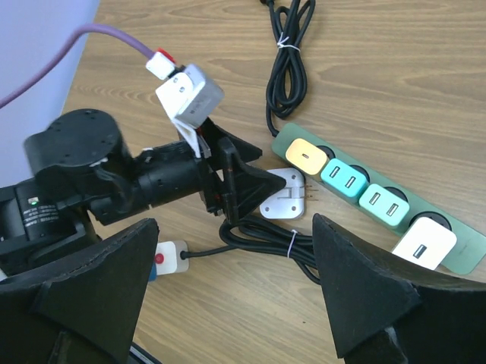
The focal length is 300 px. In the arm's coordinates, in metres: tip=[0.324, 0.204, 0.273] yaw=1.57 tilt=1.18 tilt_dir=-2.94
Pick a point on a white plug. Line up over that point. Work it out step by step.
White plug: at (427, 242)
Spot straight below the gripper: (332, 246)
Offset right in the image ≈ 0.093 m
Offset up in the image ≈ -0.005 m
Image right, in the arm's axes = (cos(yaw), sin(yaw)) = (cos(1.57), sin(1.57)) = (0.001, 1.000)
Image up, in the arm's axes = (-sin(yaw), cos(yaw)) = (-1.000, 0.001)
Move = offset right · image right + offset up · image up = 0.093 · (0.001, 1.000) + (-0.005) · (-1.000, 0.001) = (0.005, 0.093) m
Goal = tip + move = (0.324, 0.204) + (0.005, 0.093) = (0.329, 0.297) m
Distance to move = √(0.005² + 0.093²) = 0.093 m
Lined up before the move (within 0.02 m)? 0.093 ≥ 0.02, so no
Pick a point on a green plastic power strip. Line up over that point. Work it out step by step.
Green plastic power strip: at (468, 252)
Spot straight below the gripper: (332, 246)
Offset right in the image ≈ 0.129 m
Offset up in the image ≈ -0.012 m
Image right, in the arm's axes = (cos(yaw), sin(yaw)) = (cos(1.57), sin(1.57)) = (0.001, 1.000)
Image up, in the arm's axes = (-sin(yaw), cos(yaw)) = (-1.000, 0.001)
Move = offset right · image right + offset up · image up = 0.129 · (0.001, 1.000) + (-0.012) · (-1.000, 0.001) = (0.012, 0.129) m
Goal = tip + move = (0.324, 0.204) + (0.012, 0.129) = (0.336, 0.333) m
Distance to move = √(0.012² + 0.129²) = 0.130 m
Lined up before the move (within 0.02 m)? 0.130 ≥ 0.02, so no
